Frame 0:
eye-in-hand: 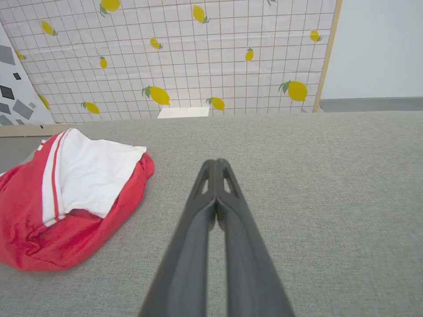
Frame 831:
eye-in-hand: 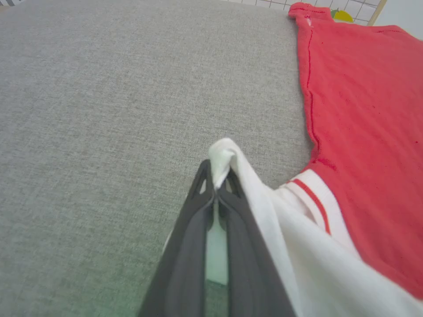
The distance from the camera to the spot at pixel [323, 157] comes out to 13.7 cm.
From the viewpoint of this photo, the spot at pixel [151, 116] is 15.7 cm away.
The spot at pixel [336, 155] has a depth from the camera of 14.2 cm.
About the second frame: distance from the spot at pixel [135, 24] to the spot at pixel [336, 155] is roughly 25.0 cm
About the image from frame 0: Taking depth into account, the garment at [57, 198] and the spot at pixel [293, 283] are 25.7 cm apart.
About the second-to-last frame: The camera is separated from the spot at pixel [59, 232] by 22.4 cm.
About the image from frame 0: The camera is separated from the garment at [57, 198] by 23.3 cm.
